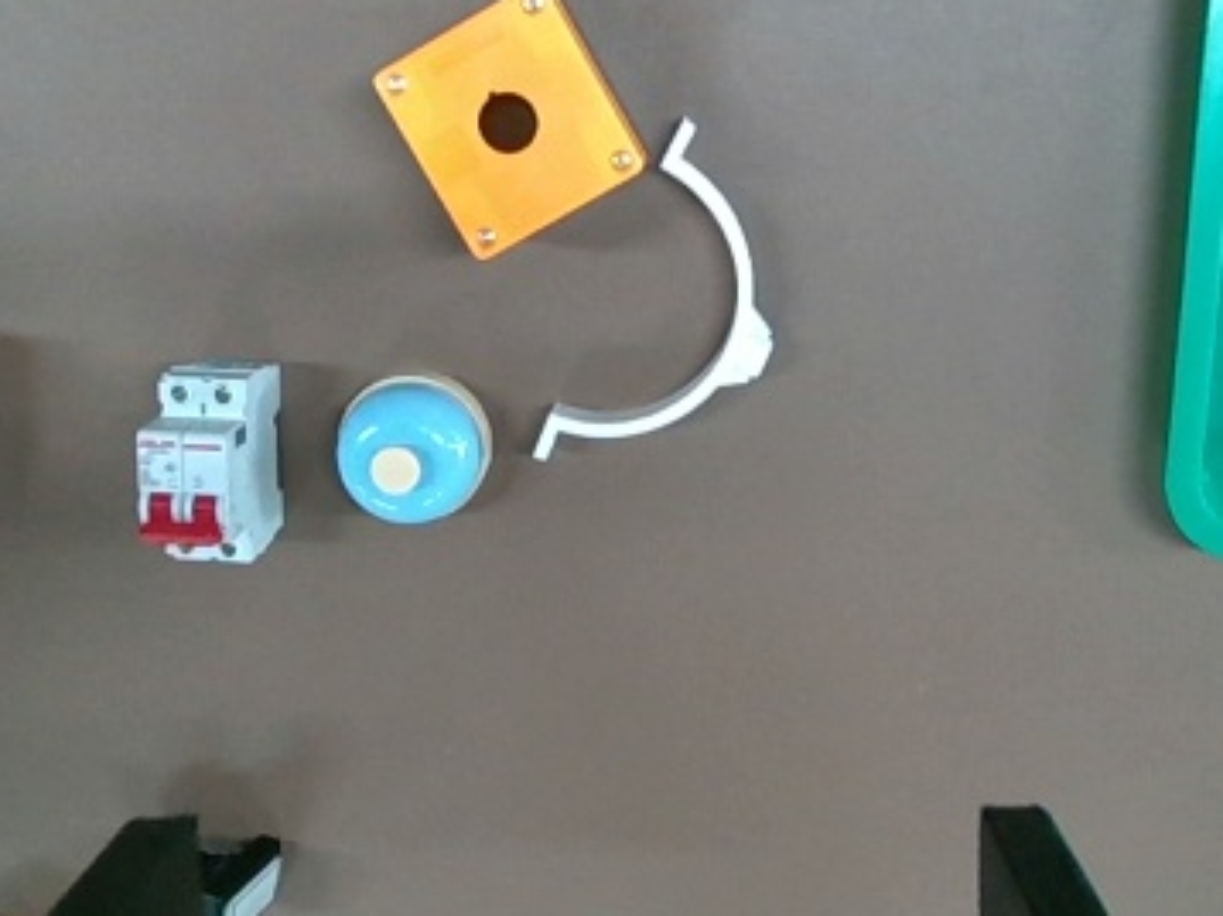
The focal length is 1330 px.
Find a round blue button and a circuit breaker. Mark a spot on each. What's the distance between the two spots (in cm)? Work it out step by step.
Round blue button: at (415, 442), depth ~ 53.3 cm
Circuit breaker: at (210, 476), depth ~ 50.9 cm
Offset in the image plane ~ 7.5 cm
Depth offset = 53.3 - 50.9 = 2.4 cm
Total distance = sqrt(offset in the image plane**2 + depth offset**2) = sqrt(7.5**2 + 2.4**2) = 7.9 cm
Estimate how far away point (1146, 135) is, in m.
0.533
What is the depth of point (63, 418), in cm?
57.6
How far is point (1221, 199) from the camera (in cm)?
51.4
